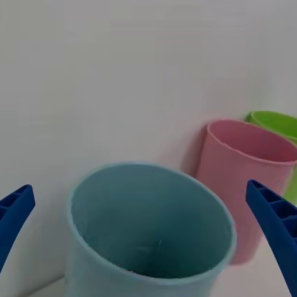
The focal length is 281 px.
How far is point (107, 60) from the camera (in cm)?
34.6
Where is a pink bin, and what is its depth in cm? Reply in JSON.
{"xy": [246, 167], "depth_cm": 43.6}
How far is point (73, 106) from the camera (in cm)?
33.7
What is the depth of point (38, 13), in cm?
27.5
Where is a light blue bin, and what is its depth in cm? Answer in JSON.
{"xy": [144, 281], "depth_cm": 20.4}
